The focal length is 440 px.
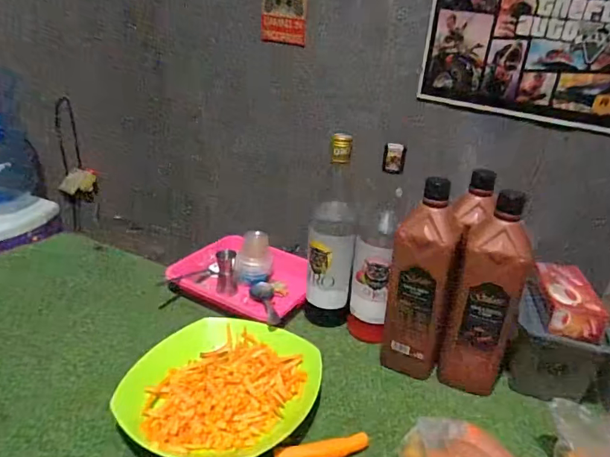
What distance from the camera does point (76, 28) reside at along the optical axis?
5.660 ft

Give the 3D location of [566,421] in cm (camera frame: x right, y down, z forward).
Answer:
(27.0, 19.9, 43.9)

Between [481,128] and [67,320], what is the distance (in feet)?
4.836

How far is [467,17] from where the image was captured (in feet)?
4.746

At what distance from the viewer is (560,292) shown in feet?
1.733

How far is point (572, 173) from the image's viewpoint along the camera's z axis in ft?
4.905

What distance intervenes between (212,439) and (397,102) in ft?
4.719

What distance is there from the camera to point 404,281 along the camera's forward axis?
1.743ft

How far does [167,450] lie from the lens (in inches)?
17.67

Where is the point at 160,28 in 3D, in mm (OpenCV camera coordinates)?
(-492, -685, 1553)

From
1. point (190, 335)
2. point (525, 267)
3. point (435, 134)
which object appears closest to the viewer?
point (525, 267)

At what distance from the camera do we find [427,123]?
1648 mm

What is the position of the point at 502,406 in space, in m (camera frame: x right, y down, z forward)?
(0.247, 0.223, 0.538)

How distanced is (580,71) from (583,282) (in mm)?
1108

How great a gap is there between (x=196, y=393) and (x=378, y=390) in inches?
8.72

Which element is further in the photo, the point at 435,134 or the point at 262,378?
the point at 435,134

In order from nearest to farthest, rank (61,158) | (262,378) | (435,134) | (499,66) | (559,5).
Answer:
1. (262,378)
2. (559,5)
3. (499,66)
4. (435,134)
5. (61,158)

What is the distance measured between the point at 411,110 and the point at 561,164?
568mm

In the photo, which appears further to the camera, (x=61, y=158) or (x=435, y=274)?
(x=61, y=158)

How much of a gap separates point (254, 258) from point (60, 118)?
1457 mm

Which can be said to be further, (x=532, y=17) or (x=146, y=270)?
(x=532, y=17)

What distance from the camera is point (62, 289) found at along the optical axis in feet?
2.441

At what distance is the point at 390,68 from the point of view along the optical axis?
160.8cm
